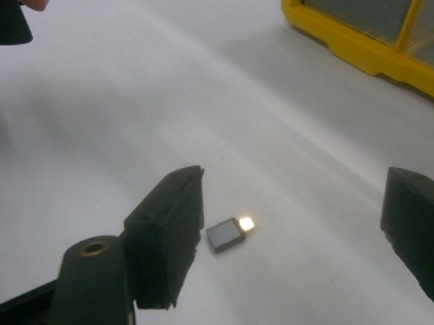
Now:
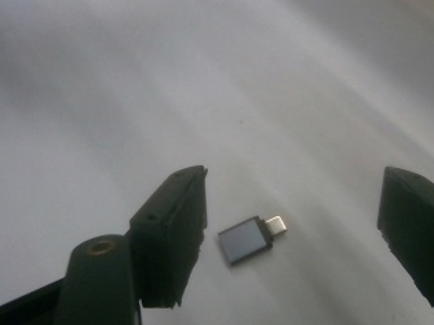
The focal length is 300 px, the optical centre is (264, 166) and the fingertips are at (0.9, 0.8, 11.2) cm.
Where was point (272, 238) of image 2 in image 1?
[244, 233]
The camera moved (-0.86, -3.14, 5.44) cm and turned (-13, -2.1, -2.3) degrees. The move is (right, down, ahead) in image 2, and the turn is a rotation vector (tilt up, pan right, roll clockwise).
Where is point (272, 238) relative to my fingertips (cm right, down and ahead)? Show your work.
In image 1: (244, 233)
Lens distortion: small
With the camera's turn undone = (244, 233) rotated by (13, 2.1, 2.3) degrees = (254, 163)
Disparity in y = 163 - 238 = -75 px
Pixels from centre = 163 - 166 = -3 px
Depth = (focal length · move down - pixels from centre · move ahead) / disparity = (300 · (-3.14) - (-3) · 5.44) / (-75) = (-942 - (-16.32)) / (-75) = -925.68 / (-75) = 12.3 cm
Right of the camera = (x - centre x) · depth / focal length = (272 - 264) · 12.3 / 300 = 0.3 cm
Down from the camera = (y - centre y) · depth / focal length = (238 - 166) · 12.3 / 300 = 3.0 cm
Offset = (right, down, depth) - fingertips = (0.3, 3.0, 12.3) - (0.9, 0.8, 11.2) = (-0.6, 2.2, 1.1) cm
Between the fingers? no
